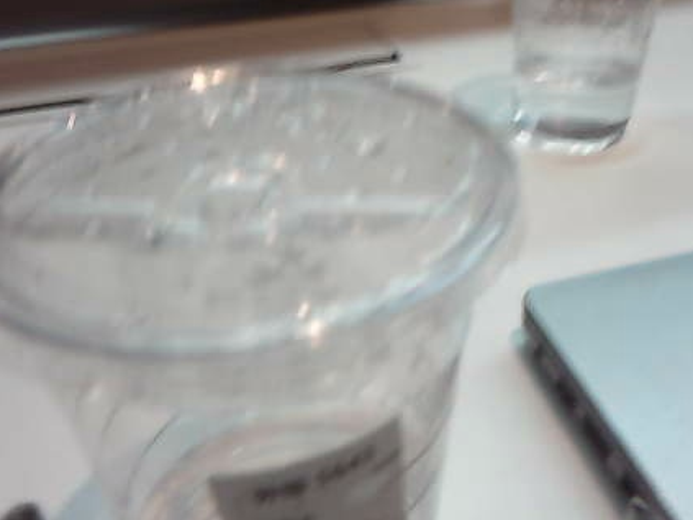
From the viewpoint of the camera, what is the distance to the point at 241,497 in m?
0.121

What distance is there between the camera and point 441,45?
575 millimetres

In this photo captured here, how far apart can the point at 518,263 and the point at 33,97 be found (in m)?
0.363

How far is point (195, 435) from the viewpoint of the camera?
0.120 metres

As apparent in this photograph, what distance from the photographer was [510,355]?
0.898 ft

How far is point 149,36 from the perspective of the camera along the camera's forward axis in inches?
24.34

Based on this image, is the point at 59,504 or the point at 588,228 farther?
the point at 588,228

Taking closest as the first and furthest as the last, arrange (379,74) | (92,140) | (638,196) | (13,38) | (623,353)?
(92,140) < (623,353) < (638,196) < (379,74) < (13,38)

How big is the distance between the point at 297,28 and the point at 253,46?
0.053m

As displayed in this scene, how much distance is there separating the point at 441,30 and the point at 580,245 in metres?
0.328

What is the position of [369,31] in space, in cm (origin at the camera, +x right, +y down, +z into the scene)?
(1.9, -18.8, 60.7)

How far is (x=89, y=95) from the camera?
0.516 metres

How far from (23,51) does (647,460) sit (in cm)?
56.4

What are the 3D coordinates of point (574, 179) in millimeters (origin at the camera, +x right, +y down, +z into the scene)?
(120, -42, 382)

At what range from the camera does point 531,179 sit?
38.4cm

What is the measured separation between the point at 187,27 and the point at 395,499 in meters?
0.575

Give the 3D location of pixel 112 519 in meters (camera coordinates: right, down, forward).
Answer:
(-0.069, 0.076, 0.229)

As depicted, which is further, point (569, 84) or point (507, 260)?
point (569, 84)

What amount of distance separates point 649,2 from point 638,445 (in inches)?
9.97

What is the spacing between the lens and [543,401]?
254 millimetres

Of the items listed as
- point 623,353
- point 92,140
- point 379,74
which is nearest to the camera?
point 92,140

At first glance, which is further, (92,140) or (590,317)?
(590,317)

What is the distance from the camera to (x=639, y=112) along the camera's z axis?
17.60 inches
